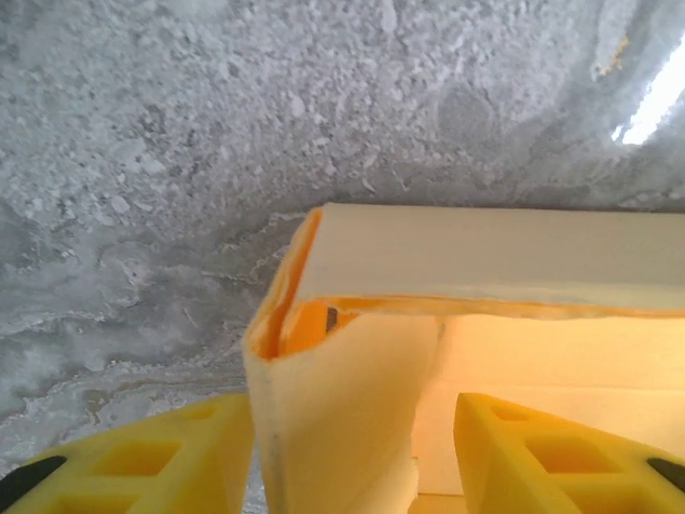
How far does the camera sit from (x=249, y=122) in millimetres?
84

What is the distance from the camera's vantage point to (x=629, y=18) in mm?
72

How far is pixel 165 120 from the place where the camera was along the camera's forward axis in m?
0.09

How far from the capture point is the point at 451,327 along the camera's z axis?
10.2 centimetres

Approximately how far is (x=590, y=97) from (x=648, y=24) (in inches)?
0.54

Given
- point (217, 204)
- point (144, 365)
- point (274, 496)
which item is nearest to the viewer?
point (274, 496)

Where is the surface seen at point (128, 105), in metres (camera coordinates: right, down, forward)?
(-0.042, -0.030, 0.084)

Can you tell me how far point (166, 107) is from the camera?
0.274ft

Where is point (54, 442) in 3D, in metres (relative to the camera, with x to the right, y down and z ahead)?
(-0.092, 0.059, 0.135)

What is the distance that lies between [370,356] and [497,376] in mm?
58

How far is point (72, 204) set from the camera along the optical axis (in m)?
0.10

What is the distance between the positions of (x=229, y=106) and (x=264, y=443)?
0.06 m

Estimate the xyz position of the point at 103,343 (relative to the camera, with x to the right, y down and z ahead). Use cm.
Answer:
(-6.4, 2.3, 11.4)

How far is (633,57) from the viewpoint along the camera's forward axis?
7.5cm

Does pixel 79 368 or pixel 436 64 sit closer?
pixel 436 64

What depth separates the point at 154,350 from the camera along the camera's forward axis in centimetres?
11.4

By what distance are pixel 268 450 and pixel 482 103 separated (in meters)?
0.07

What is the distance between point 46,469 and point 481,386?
0.09m

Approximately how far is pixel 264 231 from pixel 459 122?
0.154 ft

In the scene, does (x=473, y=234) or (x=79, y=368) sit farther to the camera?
(x=79, y=368)

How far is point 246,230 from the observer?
9.6cm

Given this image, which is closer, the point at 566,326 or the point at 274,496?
the point at 274,496

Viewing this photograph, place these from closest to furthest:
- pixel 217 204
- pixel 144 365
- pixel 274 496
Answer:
pixel 274 496, pixel 217 204, pixel 144 365
